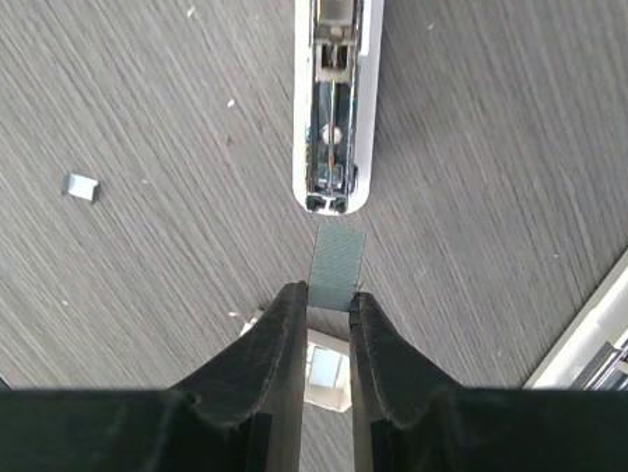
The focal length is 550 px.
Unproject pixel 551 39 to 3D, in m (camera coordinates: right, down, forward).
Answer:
(0.084, -0.069, 0.188)

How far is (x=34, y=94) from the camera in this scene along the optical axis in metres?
0.214

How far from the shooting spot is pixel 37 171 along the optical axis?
0.228 m

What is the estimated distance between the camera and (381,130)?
20.8 centimetres

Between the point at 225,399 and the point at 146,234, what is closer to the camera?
the point at 225,399

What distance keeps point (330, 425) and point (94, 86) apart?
0.188 m

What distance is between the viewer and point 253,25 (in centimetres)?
19.5

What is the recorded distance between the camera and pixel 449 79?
0.645 feet

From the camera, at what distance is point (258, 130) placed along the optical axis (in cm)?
21.2

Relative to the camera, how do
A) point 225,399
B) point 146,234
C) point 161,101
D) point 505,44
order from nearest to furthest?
point 225,399, point 505,44, point 161,101, point 146,234

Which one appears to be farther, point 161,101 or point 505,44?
point 161,101

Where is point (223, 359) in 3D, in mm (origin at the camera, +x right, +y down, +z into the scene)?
(-15, 21, 94)

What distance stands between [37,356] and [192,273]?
9.6 cm

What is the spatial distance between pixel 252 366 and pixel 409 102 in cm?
14.0

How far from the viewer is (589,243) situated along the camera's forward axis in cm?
21.9

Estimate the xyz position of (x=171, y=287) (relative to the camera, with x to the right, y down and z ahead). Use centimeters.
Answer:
(-6.3, 2.3, 24.7)

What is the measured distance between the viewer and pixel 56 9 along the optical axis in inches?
7.85

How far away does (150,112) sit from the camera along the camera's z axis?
0.213m

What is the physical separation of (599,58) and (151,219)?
0.184 m

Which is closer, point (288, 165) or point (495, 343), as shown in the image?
point (288, 165)

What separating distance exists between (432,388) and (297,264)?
0.521 ft

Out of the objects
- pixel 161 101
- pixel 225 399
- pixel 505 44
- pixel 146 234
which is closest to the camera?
pixel 225 399

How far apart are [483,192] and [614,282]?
66 mm
